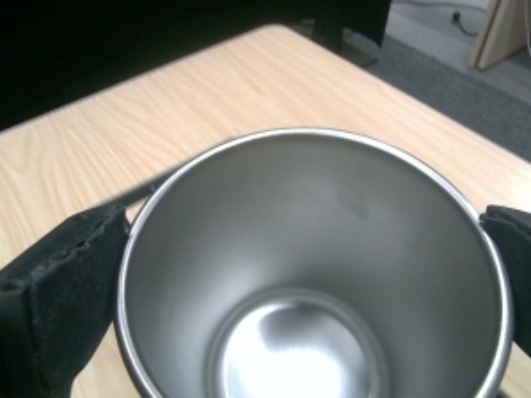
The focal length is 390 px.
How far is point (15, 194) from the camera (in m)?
0.35
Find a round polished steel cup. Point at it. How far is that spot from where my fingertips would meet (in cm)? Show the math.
Where the fingertips would meet: at (294, 214), depth ~ 11.2 cm
Round polished steel cup: at (313, 283), depth ~ 12.3 cm
Forward = object depth - fingertip depth = 12.3 - 11.2 = 1.1 cm
Right of the fingertips ~ 0.7 cm
Down from the fingertips ~ 2.3 cm
Distance = sqrt(forward**2 + right**2 + down**2) = sqrt(1.1**2 + 0.7**2 + 2.3**2) = 2.6 cm
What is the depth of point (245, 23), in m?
1.18
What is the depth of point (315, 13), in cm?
142.7
